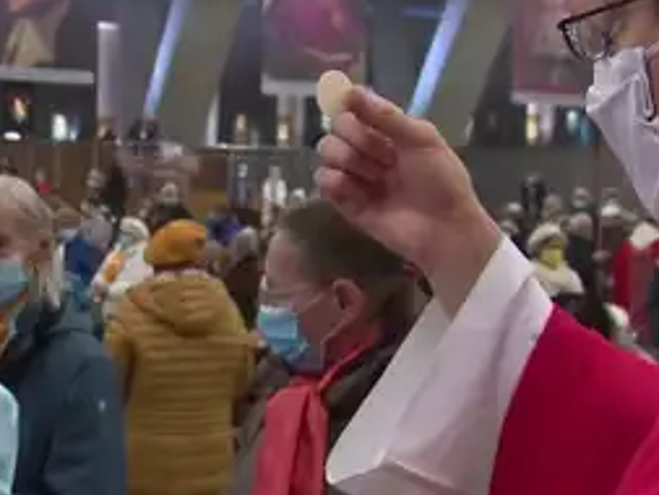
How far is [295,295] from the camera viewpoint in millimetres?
3336

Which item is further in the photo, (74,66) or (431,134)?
(74,66)

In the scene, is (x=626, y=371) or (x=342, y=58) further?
(x=342, y=58)

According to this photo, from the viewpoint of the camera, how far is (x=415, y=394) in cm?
163

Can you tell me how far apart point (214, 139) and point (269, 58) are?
3.64m

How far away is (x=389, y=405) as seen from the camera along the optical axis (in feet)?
5.45

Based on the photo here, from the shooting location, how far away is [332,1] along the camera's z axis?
61.8ft

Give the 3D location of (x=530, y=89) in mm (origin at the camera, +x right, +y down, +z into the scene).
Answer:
(2389, -1878, 19689)

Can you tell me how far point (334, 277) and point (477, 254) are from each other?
158 cm

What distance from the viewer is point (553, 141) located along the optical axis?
79.3 feet

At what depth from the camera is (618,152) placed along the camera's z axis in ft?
4.41

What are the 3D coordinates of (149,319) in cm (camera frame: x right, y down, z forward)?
(-66, 26, 599)

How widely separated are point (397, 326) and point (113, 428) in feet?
3.40

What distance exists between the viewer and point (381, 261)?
319cm

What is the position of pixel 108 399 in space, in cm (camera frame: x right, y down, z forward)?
(-53, 36, 388)

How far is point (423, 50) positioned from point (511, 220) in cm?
684

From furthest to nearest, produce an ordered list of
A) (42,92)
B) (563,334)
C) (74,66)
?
1. (42,92)
2. (74,66)
3. (563,334)

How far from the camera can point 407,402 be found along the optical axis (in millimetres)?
1635

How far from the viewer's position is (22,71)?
16.9 m

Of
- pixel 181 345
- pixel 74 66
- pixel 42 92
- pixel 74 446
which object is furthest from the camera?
pixel 42 92

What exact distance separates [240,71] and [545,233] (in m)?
10.9

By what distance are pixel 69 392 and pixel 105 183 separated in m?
11.1

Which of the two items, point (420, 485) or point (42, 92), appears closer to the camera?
point (420, 485)
